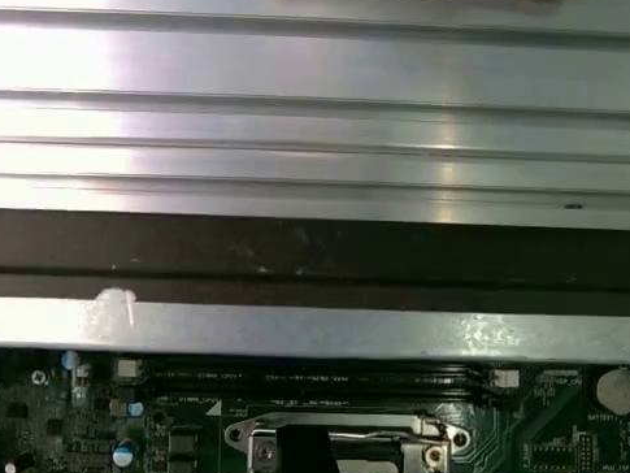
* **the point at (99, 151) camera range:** 24.3 cm
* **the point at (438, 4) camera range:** 26.1 cm
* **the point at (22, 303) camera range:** 6.5 cm
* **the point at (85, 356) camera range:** 20.4 cm
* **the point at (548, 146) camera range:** 26.8 cm
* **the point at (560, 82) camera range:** 27.0 cm
